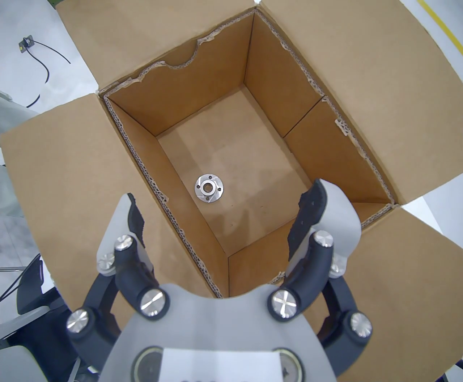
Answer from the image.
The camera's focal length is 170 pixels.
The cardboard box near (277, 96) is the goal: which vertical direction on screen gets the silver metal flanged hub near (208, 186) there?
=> Up.
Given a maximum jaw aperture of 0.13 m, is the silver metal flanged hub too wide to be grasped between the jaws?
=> No.
